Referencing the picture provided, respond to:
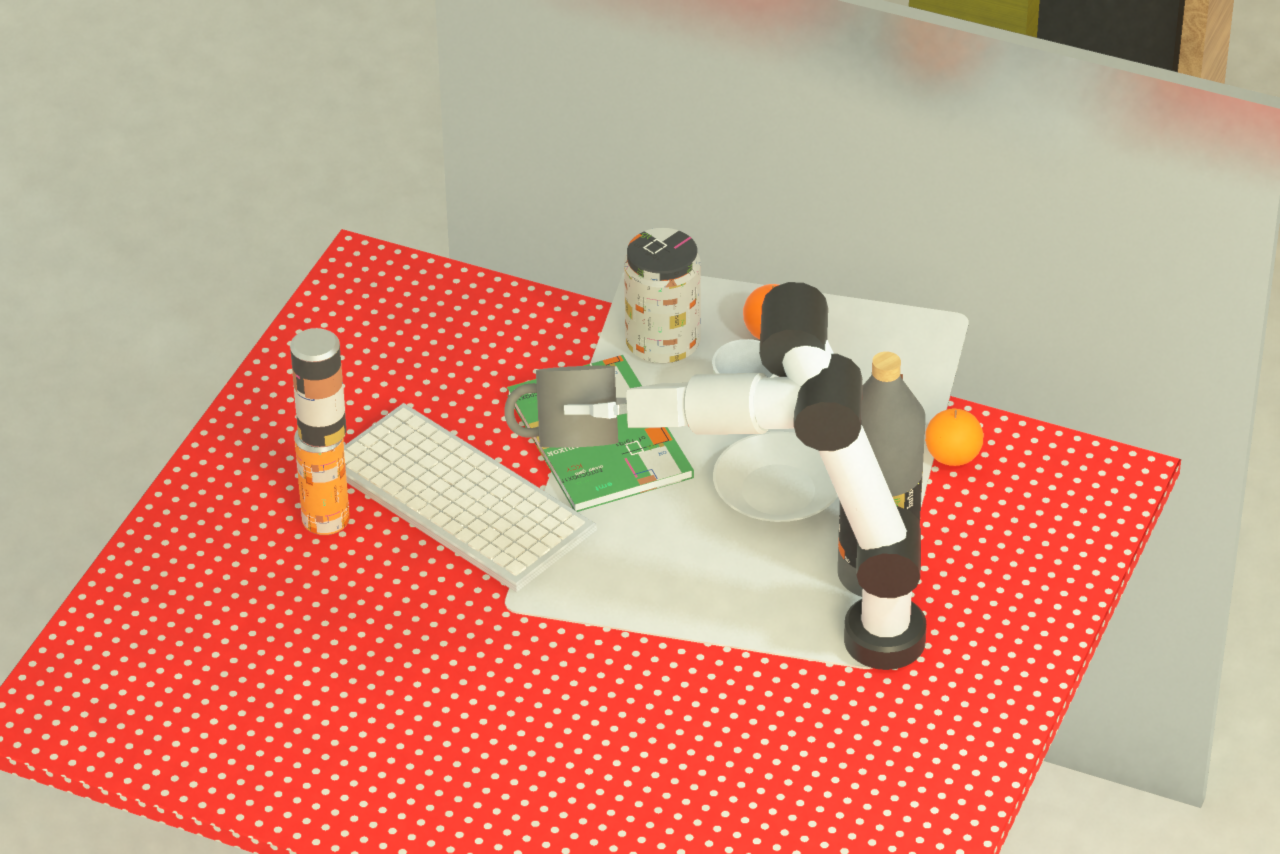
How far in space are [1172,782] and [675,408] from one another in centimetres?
155.9

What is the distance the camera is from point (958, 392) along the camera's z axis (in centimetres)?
503.8

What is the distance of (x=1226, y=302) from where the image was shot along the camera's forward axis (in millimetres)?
4766

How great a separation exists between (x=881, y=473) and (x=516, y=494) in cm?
50.7

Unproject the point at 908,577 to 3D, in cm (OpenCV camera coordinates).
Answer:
(28.2, 15.8, 420.5)

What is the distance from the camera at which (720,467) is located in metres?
4.499

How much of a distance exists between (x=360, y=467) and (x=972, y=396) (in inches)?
35.58

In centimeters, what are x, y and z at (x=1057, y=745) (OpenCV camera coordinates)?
(56.2, 42.9, 538.4)

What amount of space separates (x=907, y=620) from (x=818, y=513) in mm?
237

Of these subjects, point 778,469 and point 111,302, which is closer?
point 778,469

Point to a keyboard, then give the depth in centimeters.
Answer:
(463, 497), 447.4 centimeters

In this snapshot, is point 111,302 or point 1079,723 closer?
point 1079,723

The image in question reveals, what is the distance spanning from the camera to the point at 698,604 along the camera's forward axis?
4.371m

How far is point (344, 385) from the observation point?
4.642m

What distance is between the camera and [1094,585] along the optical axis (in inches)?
172.86

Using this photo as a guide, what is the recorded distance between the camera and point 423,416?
180.21 inches

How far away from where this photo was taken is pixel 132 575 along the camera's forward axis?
4416 millimetres

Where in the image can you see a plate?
(773, 478)

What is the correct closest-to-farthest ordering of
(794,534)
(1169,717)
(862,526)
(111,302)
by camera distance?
(862,526) < (794,534) < (1169,717) < (111,302)
